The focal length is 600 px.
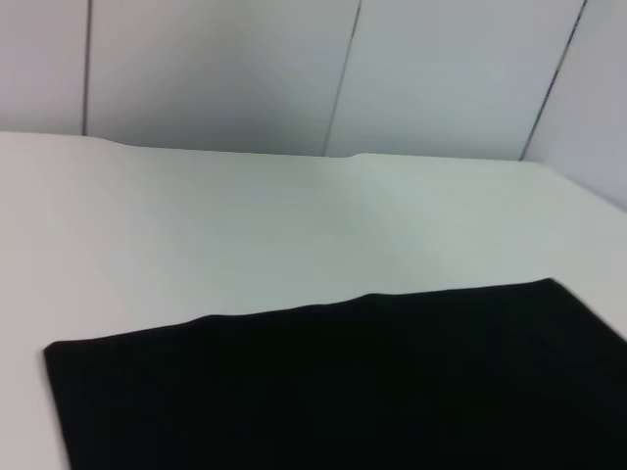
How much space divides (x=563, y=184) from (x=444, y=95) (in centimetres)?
25.3

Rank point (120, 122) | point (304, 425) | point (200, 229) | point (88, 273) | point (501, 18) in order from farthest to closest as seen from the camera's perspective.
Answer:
point (501, 18), point (120, 122), point (200, 229), point (88, 273), point (304, 425)

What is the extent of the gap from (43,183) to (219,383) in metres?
0.334

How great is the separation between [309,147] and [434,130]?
0.228 meters

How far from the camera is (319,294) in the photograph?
54.5 cm

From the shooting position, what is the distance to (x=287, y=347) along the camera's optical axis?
466mm

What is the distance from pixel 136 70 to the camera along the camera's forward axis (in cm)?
76.0

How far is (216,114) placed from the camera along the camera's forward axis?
2.742 ft

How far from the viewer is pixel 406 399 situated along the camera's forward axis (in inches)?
17.42

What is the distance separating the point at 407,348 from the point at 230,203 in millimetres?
276

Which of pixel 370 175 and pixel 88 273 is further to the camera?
pixel 370 175

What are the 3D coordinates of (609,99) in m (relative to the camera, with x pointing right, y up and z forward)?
(0.489, 0.225, 0.974)

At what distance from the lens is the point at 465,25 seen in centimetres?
92.5

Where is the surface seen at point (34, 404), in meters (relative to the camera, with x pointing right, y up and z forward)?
(-0.166, -0.102, 0.368)

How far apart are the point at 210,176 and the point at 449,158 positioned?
45.4cm

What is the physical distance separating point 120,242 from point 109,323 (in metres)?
0.122

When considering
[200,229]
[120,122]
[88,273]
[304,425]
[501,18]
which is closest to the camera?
[304,425]

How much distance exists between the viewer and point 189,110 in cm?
81.8

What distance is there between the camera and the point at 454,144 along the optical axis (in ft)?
3.389

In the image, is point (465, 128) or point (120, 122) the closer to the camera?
point (120, 122)

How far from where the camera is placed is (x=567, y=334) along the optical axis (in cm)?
57.5

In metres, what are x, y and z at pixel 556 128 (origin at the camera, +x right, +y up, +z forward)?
(0.438, 0.193, 1.057)

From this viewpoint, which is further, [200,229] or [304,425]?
[200,229]
